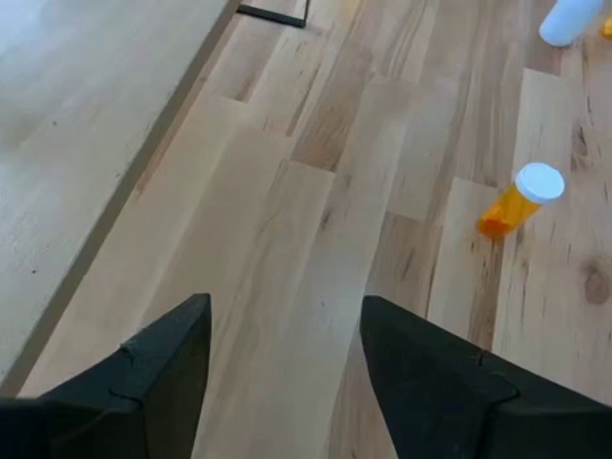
Prompt: The white bottle, relative to the gripper: left side or right side? Reply in plain English.
Response: Right, that's it.

Prompt: To aim at the white bottle, must I shift up or down in what my camera sees? Reply in plain English.
Response: Move up in the image.

Prompt: What depth would a depth sensor at the camera report for the white bottle? Reply in plain English.
Response: Roughly 38.3 centimeters from the viewpoint.

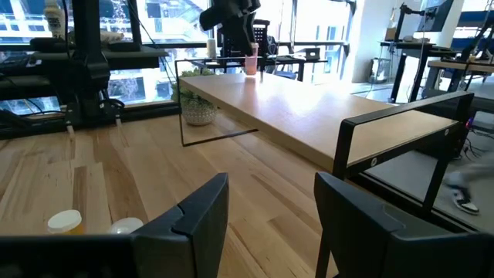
Prompt: The pink bottle, relative to the gripper: left side or right side? Reply in plain English.
Response: Left, that's it.

Prompt: To aim at the white cap at [64, 221], must I shift up or down in what my camera sees? Reply in plain English.
Response: Move down in the image.

Prompt: What depth would a depth sensor at the camera report for the pink bottle? Reply in plain English.
Response: Roughly 51.4 centimeters from the viewpoint.

